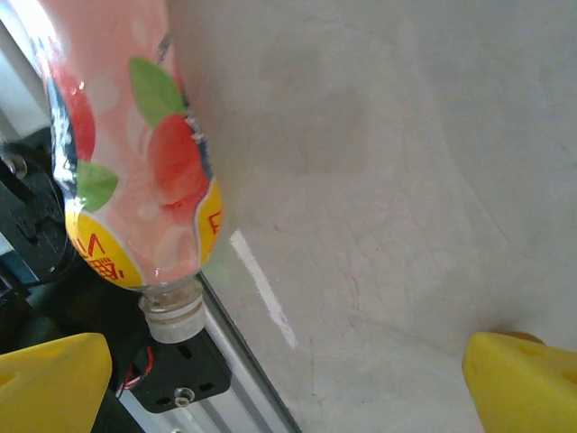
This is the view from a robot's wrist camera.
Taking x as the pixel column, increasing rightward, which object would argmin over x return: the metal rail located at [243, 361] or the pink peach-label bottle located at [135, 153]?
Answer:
The pink peach-label bottle
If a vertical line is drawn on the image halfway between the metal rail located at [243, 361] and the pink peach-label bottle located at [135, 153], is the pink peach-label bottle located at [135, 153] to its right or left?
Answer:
Left
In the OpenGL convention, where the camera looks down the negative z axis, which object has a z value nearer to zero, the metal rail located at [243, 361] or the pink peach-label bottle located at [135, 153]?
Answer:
The pink peach-label bottle
